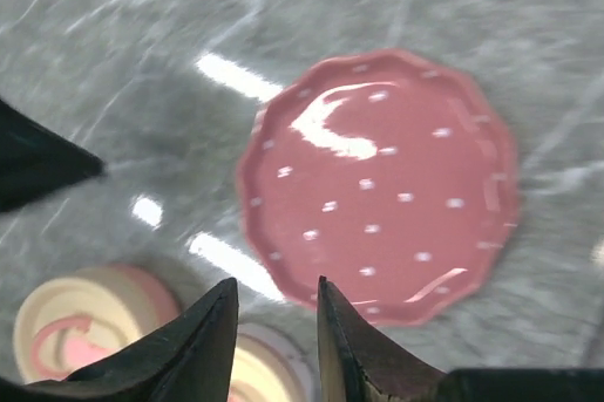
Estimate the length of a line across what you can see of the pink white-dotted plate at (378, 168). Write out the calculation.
Actual size ≈ 19.2 cm
Edge pixels: (251, 139), (508, 235)
Size in the image = √((508 - 251)² + (235 - 139)²) = 274 px
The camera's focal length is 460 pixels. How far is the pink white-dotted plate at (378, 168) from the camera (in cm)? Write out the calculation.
Distance = focal length · actual size / size in the image = 460 · 19.2 / 274 = 32.2 cm
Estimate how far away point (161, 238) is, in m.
0.40
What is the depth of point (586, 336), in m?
0.32
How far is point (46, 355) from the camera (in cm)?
35.9
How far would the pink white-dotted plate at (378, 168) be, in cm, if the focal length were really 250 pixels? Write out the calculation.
Distance = focal length · actual size / size in the image = 250 · 19.2 / 274 = 17.5 cm
